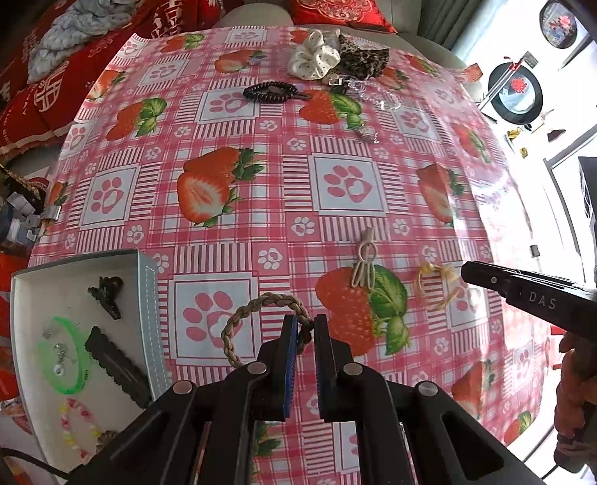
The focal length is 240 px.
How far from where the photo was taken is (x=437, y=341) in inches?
7.47

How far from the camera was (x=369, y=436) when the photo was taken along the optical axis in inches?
1.72

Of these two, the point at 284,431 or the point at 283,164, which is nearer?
the point at 284,431

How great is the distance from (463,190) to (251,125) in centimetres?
27.4

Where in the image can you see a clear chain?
[375, 96]

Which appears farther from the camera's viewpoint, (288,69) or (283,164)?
(288,69)

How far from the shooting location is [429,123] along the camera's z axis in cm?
29.4

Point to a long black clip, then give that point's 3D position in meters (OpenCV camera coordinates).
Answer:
(116,367), at (-0.153, 0.099, 0.136)

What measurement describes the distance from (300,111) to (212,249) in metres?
0.191

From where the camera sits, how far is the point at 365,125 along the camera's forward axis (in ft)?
0.877

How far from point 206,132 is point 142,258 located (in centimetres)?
15.6

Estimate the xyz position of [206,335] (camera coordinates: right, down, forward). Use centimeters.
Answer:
(-7.2, 7.1, 16.8)

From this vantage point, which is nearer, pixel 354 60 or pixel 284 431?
pixel 284 431

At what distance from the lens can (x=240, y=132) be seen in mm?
235

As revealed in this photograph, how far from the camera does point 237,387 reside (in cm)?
6.4

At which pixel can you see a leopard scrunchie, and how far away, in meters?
(362, 57), 0.277 meters

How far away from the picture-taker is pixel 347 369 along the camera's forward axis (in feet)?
0.242

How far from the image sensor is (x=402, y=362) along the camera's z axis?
0.589ft

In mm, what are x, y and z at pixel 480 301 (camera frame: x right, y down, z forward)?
(205, 63, 209)

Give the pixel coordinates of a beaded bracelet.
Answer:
(75, 425)

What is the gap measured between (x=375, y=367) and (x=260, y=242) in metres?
0.144

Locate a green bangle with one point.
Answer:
(63, 363)

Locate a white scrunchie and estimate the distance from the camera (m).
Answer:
[313, 59], 0.262 m
